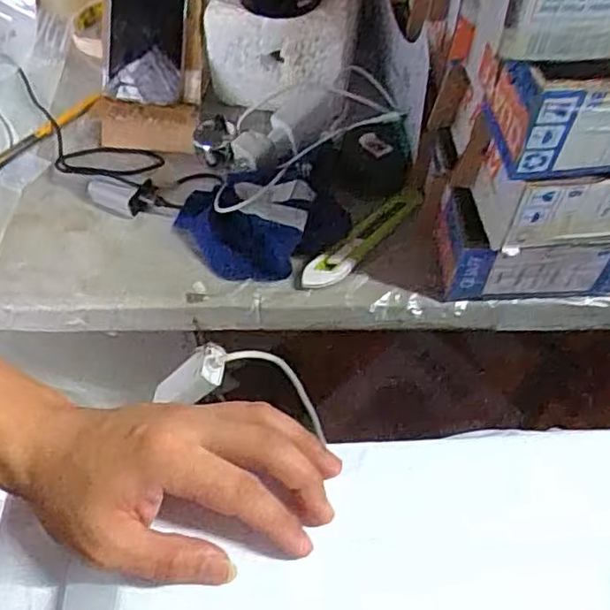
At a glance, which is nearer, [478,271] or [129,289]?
[478,271]

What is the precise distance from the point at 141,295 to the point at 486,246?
298mm

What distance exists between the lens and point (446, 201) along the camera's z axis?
0.550m

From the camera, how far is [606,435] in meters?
0.353

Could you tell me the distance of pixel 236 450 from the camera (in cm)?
31.1

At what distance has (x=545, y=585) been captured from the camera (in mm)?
303

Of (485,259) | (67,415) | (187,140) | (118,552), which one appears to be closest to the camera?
(118,552)

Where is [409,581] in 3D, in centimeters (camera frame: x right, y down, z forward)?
(5.0, 13.3, 30.9)

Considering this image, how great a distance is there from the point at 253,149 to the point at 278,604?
0.440 m

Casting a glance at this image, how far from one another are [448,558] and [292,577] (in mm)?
77

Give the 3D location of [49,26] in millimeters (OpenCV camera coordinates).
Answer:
(-329, -358, 823)

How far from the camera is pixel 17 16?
73.5 cm

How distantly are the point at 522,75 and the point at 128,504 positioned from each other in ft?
1.107

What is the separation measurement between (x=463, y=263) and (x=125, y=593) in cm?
34.7

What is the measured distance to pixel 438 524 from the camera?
321mm

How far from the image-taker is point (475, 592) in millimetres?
302

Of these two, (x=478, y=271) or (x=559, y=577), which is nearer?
(x=559, y=577)

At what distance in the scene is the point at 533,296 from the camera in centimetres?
55.8

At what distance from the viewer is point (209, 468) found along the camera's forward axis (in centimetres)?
30.2

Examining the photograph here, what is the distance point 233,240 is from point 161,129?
151 mm

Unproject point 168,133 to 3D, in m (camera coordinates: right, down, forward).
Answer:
(-0.139, -0.174, 0.651)

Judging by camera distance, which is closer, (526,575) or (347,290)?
(526,575)

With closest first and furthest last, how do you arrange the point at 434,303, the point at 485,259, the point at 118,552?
the point at 118,552
the point at 485,259
the point at 434,303
